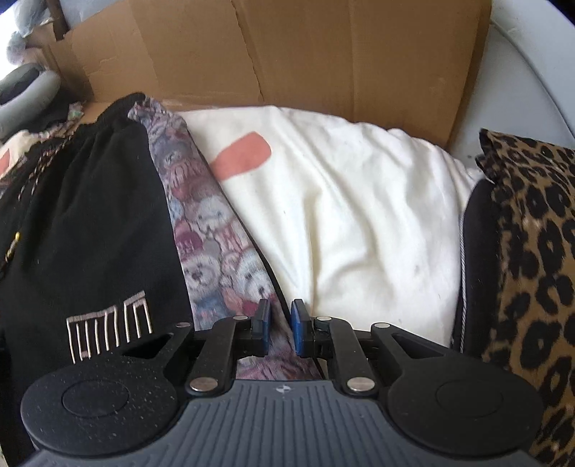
1. camera distance: pixel (203, 339) less than pixel (362, 272)?
Yes.
2. How far is pixel (220, 343) to pixel (229, 208)? Tell me briefly.
Close to 0.138 meters.
3. Judge whether pixel (322, 256) lies more than 0.4 meters away from the camera.
No.
4. Find the depth of pixel (229, 208). Tell me briefly.
Close to 0.199 meters.
5. I'd like the distance from the camera to pixel (220, 343). Tell me briefly.
Maybe 0.075 meters.
